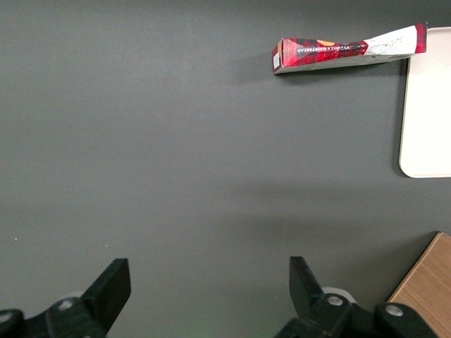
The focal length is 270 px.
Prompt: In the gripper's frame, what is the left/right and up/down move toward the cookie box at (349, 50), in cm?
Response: right by 18.8 centimetres, up by 18.7 centimetres

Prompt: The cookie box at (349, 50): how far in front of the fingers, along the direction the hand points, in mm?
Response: 259 millimetres

